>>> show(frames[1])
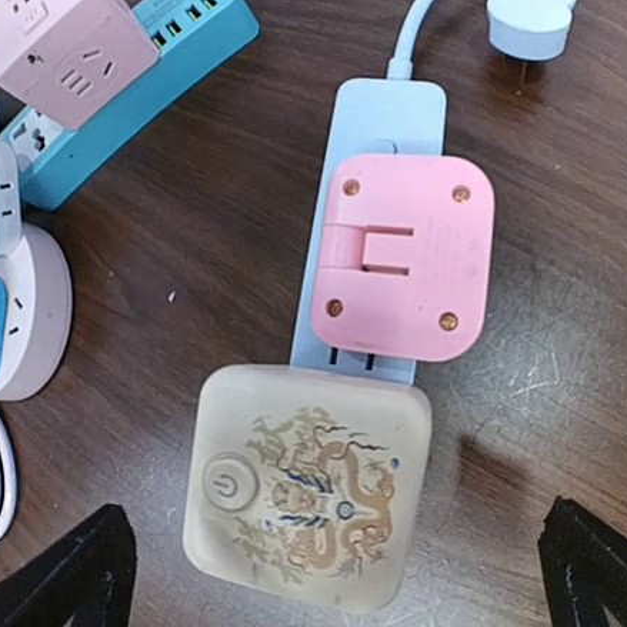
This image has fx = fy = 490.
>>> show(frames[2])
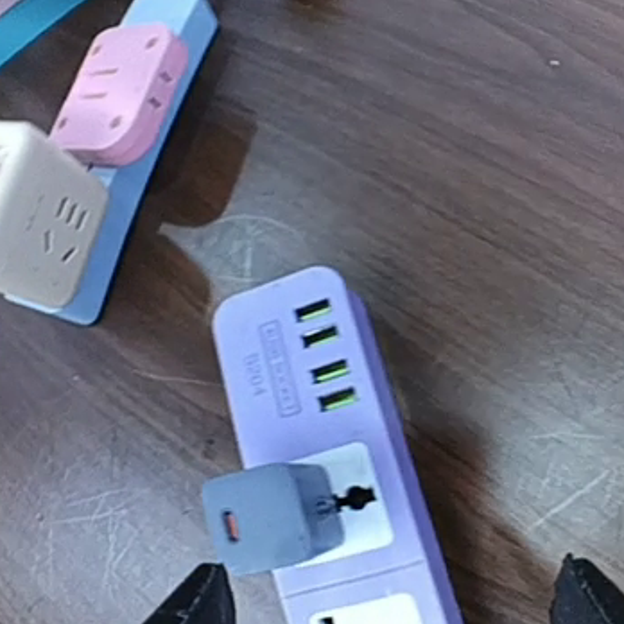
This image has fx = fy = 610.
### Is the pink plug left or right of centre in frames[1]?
right

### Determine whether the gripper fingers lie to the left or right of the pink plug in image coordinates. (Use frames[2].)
right

